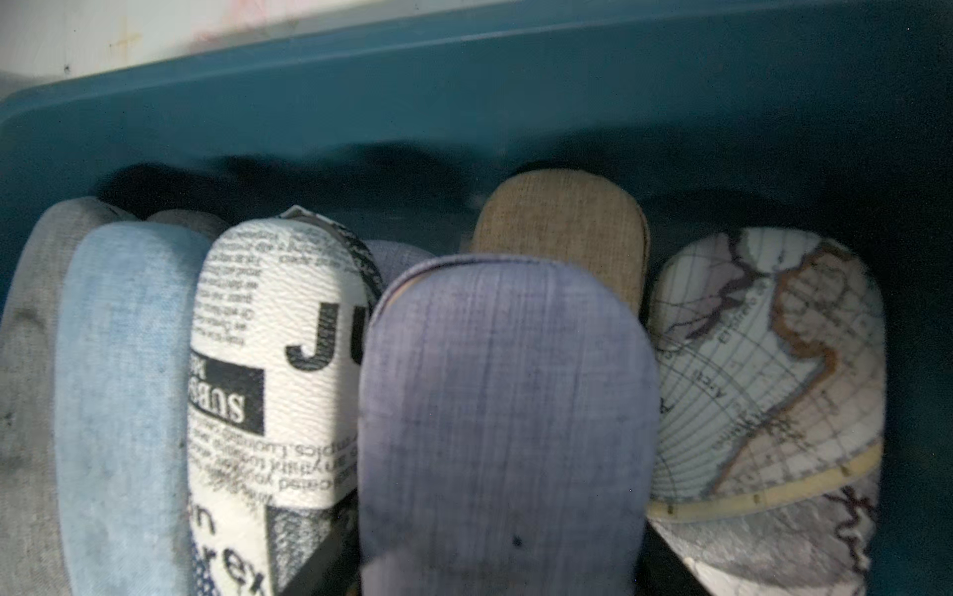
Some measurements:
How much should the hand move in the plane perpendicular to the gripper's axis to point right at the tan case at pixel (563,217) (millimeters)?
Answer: right: 28 and up: 62
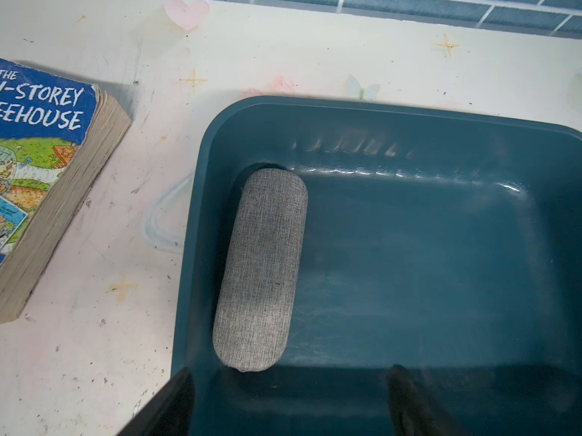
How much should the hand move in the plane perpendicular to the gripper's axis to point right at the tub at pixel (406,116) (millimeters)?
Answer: right: 96 and up: 69
